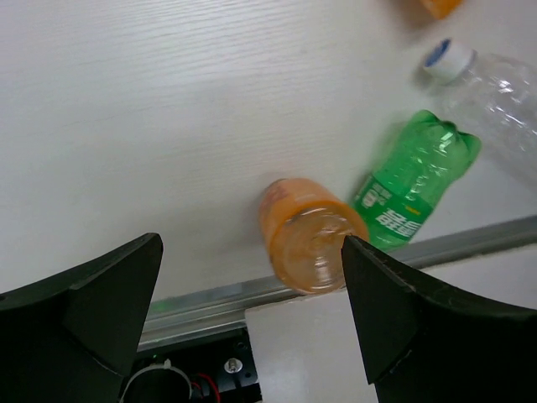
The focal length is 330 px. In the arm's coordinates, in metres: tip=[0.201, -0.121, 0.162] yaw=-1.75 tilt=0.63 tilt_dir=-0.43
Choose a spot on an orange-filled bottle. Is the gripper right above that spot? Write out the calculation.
Orange-filled bottle: pixel (304, 222)
Spot straight below the gripper: (226, 176)
Offset right in the image ≈ 0.038 m
Offset up in the image ≈ -0.005 m
Image right, in the arm's axes = (cos(yaw), sin(yaw)) = (cos(-1.75), sin(-1.75)) = (-0.178, -0.984)
Image up, in the arm's axes = (-sin(yaw), cos(yaw)) = (0.984, -0.178)
Move = offset right · image right + offset up · image up = 0.038 · (-0.178, -0.984) + (-0.005) · (0.984, -0.178) = (-0.012, -0.037) m
New position = tip + move = (0.201, -0.121) + (-0.012, -0.037) = (0.189, -0.158) m
Length of the move = √((-0.012)² + (-0.037)²) = 0.039 m
Lined up (within 0.02 m)? 0.039 ≥ 0.02, so no
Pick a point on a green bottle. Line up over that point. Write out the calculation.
Green bottle: pixel (433, 154)
Spot straight below the gripper: (226, 176)
Offset right in the image ≈ 0.155 m
Offset up in the image ≈ 0.025 m
Image right, in the arm's axes = (cos(yaw), sin(yaw)) = (cos(-1.75), sin(-1.75)) = (-0.178, -0.984)
Image up, in the arm's axes = (-sin(yaw), cos(yaw)) = (0.984, -0.178)
Move = offset right · image right + offset up · image up = 0.155 · (-0.178, -0.984) + 0.025 · (0.984, -0.178) = (-0.003, -0.157) m
New position = tip + move = (0.201, -0.121) + (-0.003, -0.157) = (0.198, -0.278) m
Length of the move = √((-0.003)² + (-0.157)²) = 0.157 m
Lined up before the move (within 0.02 m)? 0.157 ≥ 0.02, so no
